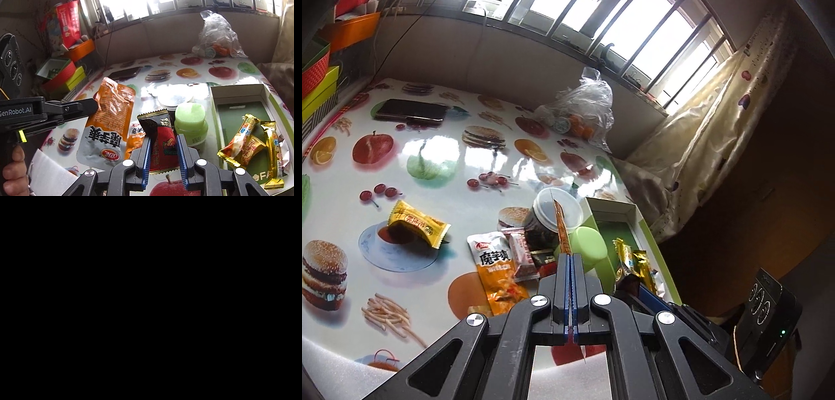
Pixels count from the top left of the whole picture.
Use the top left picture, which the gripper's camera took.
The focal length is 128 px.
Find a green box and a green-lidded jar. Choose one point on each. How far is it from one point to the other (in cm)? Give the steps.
Green box: at (217, 92), depth: about 27.9 cm
Green-lidded jar: at (190, 121), depth: about 18.1 cm
Gap in the image plane: about 10.3 cm
Depth gap = 27.9 - 18.1 = 9.8 cm
Straight-line distance = sqrt(gap in the image plane^2 + depth gap^2) = sqrt(10.3^2 + 9.8^2) = 14.2 cm
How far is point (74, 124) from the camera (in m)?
0.347
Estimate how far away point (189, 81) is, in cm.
38.0
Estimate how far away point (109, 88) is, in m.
0.160
